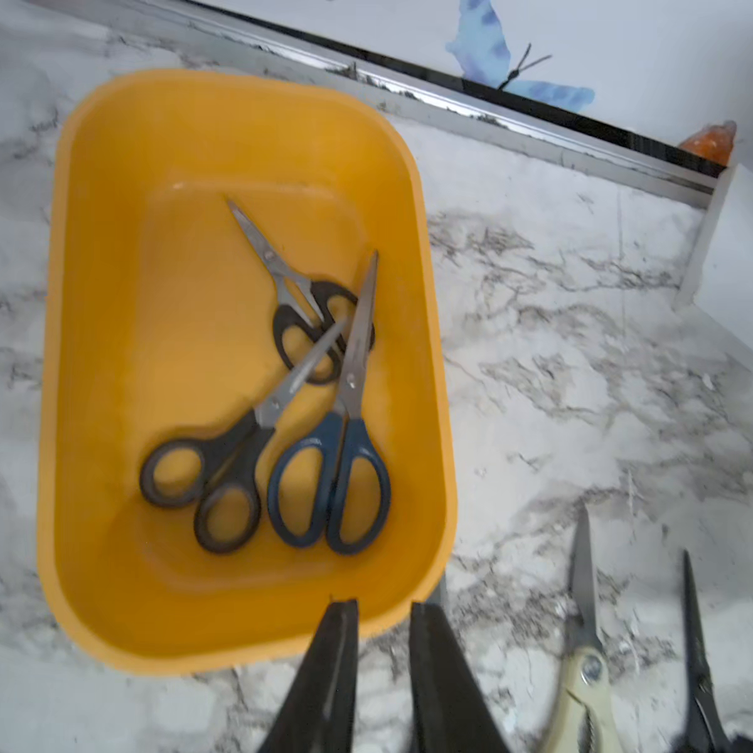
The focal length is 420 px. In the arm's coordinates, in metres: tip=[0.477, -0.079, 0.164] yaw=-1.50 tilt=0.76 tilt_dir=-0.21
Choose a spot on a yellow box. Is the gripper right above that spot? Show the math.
Yellow box: pixel (160, 307)
Going straight down, the gripper lands at: (315, 551)
Error right in the picture: about -0.092 m
Error up in the picture: about 0.126 m
Picture right, in the arm's axes = (cos(yaw), sin(yaw)) = (cos(-1.50), sin(-1.50)) = (0.071, -0.997)
Picture up, in the arm's axes = (-sin(yaw), cos(yaw)) = (0.997, 0.071)
Move = error right * picture right + error up * picture up = -0.092 * (0.071, -0.997) + 0.126 * (0.997, 0.071) = (0.119, 0.101) m
New position = tip + move = (0.477, -0.079) + (0.119, 0.101) = (0.596, 0.022) m
Length of the move = sqrt(0.119^2 + 0.101^2) = 0.156 m
Lined up (within 0.02 m)? 0.156 >= 0.02, so no
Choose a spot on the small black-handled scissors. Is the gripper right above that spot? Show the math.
Small black-handled scissors: pixel (319, 291)
Going straight down, the gripper lands at: (315, 551)
Error right in the picture: about -0.003 m
Error up in the picture: about 0.144 m
Picture right, in the arm's axes = (cos(yaw), sin(yaw)) = (cos(-1.50), sin(-1.50)) = (0.071, -0.997)
Picture up, in the arm's axes = (-sin(yaw), cos(yaw)) = (0.997, 0.071)
Move = error right * picture right + error up * picture up = -0.003 * (0.071, -0.997) + 0.144 * (0.997, 0.071) = (0.143, 0.013) m
New position = tip + move = (0.477, -0.079) + (0.143, 0.013) = (0.620, -0.066) m
Length of the move = sqrt(0.143^2 + 0.013^2) = 0.144 m
Lined up (within 0.02 m)? 0.144 >= 0.02, so no
